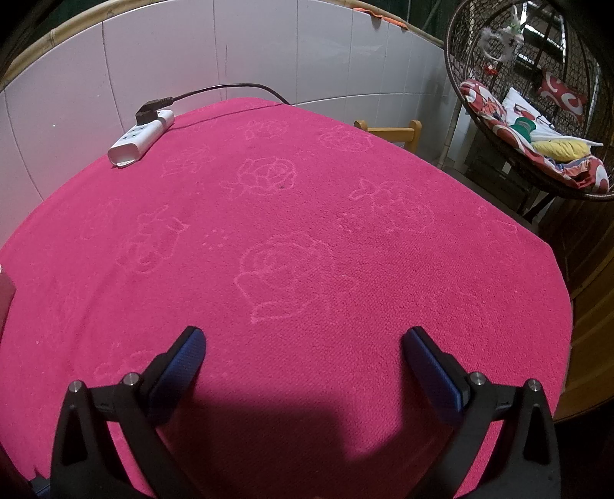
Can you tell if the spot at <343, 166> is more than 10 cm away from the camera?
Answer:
yes
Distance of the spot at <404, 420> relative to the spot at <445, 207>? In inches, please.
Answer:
6.3 in
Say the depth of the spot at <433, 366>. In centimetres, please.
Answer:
7.9 cm
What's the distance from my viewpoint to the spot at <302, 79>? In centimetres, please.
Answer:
44.0 cm
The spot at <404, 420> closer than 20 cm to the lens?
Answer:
yes
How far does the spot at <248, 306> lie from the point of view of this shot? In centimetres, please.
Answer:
12.1 cm
